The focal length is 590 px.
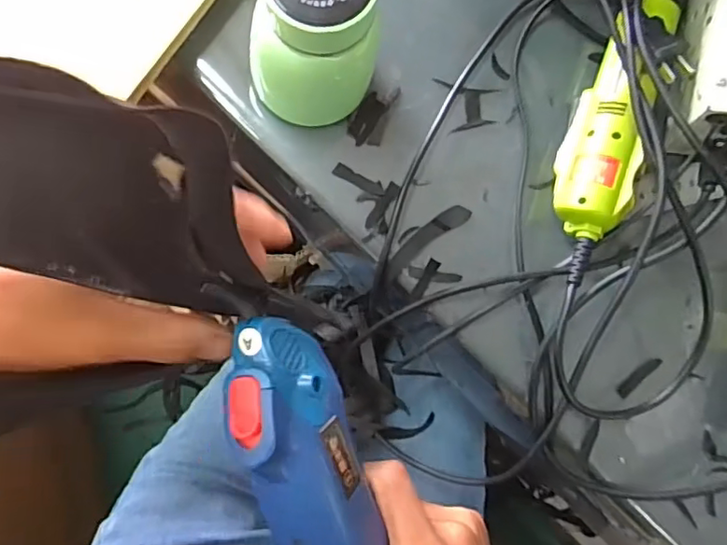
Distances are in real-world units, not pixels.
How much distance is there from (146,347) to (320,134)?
0.238 m

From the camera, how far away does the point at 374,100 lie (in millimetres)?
420

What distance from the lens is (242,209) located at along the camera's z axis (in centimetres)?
23.7

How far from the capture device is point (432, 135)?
1.374ft

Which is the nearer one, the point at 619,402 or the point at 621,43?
the point at 621,43

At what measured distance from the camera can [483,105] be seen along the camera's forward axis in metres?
0.435

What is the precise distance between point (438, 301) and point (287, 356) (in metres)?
0.209

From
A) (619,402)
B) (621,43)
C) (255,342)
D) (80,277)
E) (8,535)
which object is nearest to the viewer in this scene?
(80,277)

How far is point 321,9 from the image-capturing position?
0.299 m

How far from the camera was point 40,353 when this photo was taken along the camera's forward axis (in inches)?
7.73

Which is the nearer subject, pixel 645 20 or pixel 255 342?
pixel 255 342

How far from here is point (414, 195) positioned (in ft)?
1.368

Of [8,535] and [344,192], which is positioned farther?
[8,535]

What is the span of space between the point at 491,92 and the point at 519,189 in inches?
2.97

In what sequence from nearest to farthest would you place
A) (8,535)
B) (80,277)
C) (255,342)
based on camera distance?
(80,277), (255,342), (8,535)

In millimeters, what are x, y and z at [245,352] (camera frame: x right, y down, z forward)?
(-45, 29, 221)

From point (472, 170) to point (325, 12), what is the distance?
0.565ft

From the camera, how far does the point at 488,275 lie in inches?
16.50

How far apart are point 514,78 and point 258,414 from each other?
333 millimetres

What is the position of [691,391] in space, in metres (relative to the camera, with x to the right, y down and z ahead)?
(0.243, 0.087, 0.462)

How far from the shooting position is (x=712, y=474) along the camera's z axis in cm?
43.2

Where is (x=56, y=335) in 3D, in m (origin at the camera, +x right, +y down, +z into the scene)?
(-0.105, 0.021, 0.197)

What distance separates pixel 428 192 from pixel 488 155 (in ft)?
0.172
